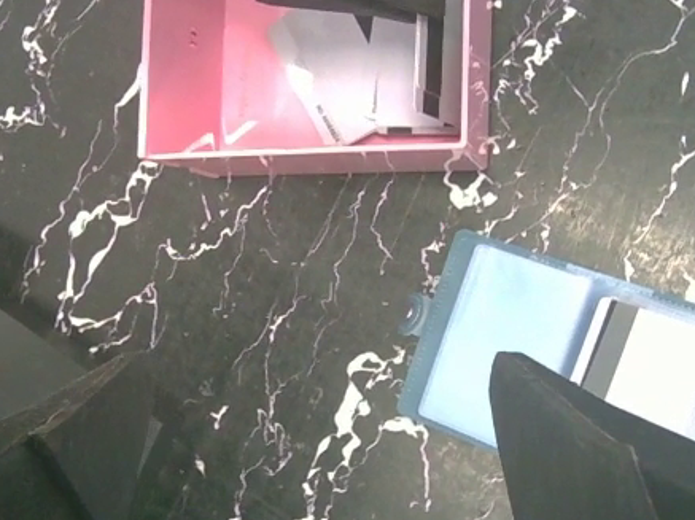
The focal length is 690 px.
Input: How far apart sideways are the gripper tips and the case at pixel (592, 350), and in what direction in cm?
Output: About 13.0 centimeters to the right, I think.
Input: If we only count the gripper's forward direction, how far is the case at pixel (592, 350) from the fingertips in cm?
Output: I'd say 10.3 centimeters.
